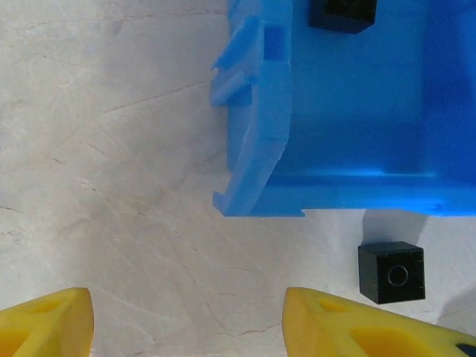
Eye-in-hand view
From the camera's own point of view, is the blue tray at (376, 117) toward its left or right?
right
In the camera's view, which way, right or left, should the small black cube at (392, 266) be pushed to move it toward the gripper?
left
